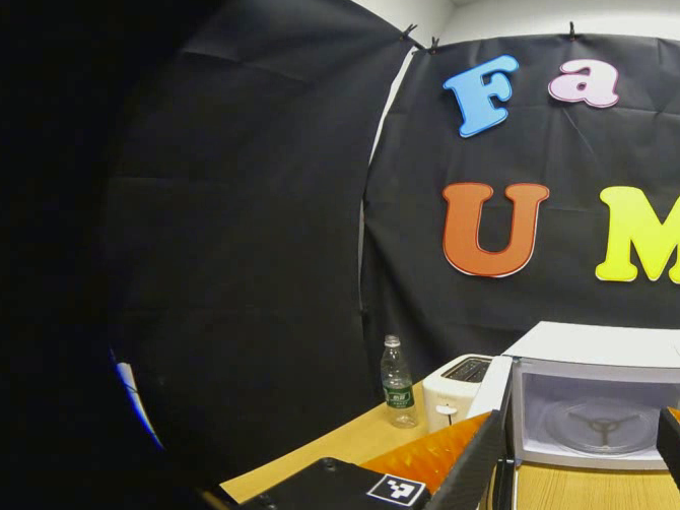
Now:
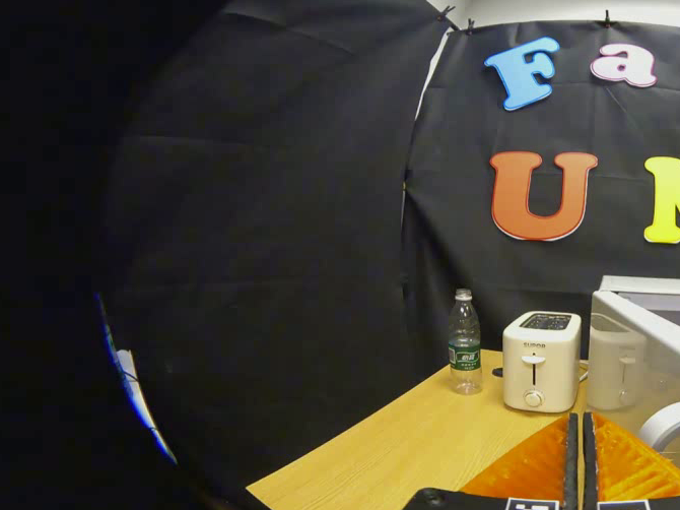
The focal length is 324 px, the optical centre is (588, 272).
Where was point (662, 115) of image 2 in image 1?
[622, 138]
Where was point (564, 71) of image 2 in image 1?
[522, 93]
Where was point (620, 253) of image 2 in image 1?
[571, 291]
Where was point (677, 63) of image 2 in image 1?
[644, 78]
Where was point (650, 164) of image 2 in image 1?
[605, 194]
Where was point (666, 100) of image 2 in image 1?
[628, 121]
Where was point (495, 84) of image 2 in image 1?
[453, 109]
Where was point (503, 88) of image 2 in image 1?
[460, 113]
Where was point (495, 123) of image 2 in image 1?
[451, 151]
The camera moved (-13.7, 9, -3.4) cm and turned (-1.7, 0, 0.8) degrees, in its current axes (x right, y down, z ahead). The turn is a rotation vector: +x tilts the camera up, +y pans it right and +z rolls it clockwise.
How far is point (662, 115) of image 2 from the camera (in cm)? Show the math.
Same point in image 1: (622, 138)
Lens distortion: too large to triangulate
Estimated depth ≈ 88.8 cm
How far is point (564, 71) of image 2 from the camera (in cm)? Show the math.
Same point in image 1: (522, 93)
Lens distortion: too large to triangulate
Estimated depth ≈ 89.5 cm
